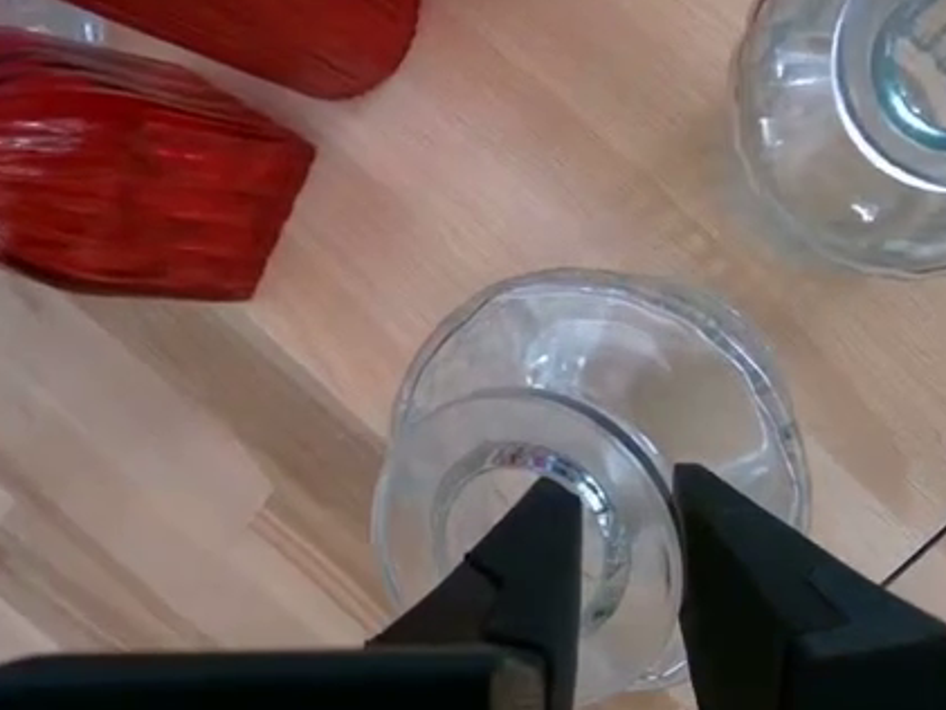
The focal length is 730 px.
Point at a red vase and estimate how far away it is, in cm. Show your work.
Location: (82, 162)
Edges: (35, 278), (79, 46)
Size in pixels = sqrt((79 - 35)**2 + (278 - 46)**2) = 236 px
True size ~ 5.1 cm
Depth = focal length * true size / size in pixels = 730 * 5.1 / 236 = 15.8 cm
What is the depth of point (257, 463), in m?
0.280
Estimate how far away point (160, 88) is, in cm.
16.9
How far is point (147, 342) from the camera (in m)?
0.280
